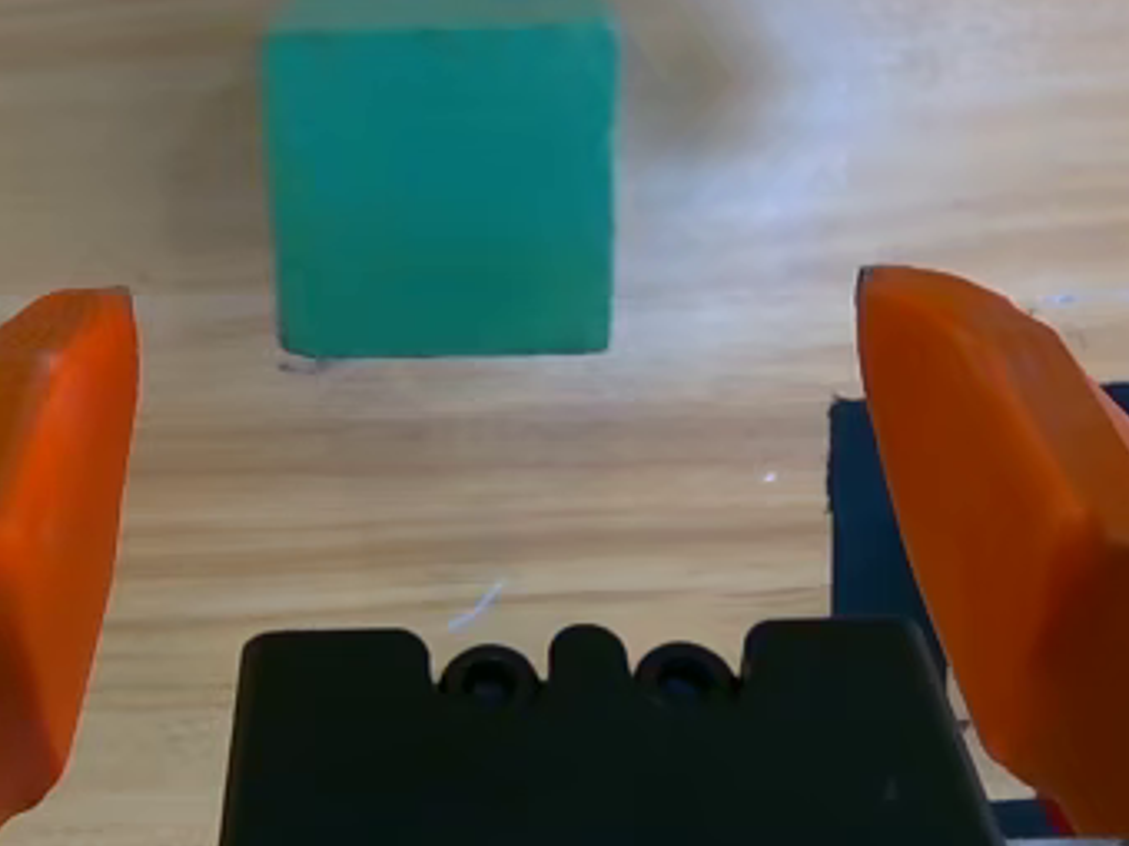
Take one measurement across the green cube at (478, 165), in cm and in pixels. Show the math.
Actual span ≈ 4.0 cm
Edges: (267, 165), (612, 165)
Span in the image = 612 - 267 = 345 px
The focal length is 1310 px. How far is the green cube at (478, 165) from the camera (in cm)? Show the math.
Depth = focal length × actual span / span in the image = 1310 × 4.0 / 345 = 15.2 cm
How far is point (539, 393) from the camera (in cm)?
20.5
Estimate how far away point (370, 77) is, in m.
0.15
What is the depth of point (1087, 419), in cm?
10.5
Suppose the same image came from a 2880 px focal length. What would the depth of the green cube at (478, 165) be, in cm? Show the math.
Depth = focal length × actual span / span in the image = 2880 × 4.0 / 345 = 33.4 cm
